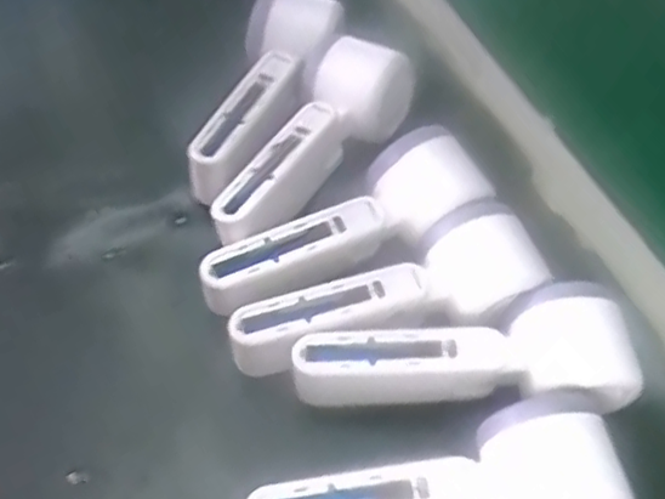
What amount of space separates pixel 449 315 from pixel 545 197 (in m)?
0.127

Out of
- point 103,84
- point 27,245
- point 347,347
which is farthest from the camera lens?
point 103,84

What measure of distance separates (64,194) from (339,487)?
24.3 centimetres

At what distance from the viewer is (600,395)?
35.7cm

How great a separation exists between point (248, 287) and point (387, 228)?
8.3 centimetres

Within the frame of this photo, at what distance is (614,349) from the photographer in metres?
0.362

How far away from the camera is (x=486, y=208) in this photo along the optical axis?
0.402 m

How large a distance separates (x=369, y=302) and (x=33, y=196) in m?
0.213

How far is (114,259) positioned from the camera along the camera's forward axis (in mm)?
427

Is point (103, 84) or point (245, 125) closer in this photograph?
point (245, 125)

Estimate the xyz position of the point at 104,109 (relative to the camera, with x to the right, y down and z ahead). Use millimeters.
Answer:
(-244, -150, 817)

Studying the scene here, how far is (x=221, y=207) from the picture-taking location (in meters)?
0.400

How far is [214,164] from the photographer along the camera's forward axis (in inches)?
16.36

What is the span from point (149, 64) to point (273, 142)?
429mm

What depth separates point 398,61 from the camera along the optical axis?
446 mm

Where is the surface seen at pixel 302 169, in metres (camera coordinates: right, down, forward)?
(-0.017, -0.045, 0.425)

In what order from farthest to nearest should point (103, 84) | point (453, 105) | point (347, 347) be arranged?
point (103, 84) → point (453, 105) → point (347, 347)

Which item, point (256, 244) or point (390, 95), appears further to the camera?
point (390, 95)

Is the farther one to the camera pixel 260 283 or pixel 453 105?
pixel 453 105

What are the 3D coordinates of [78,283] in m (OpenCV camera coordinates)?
(-0.142, 0.019, 0.427)

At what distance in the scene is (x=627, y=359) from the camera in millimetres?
362

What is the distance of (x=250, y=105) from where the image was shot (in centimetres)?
44.2

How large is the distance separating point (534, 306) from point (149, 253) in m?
0.213
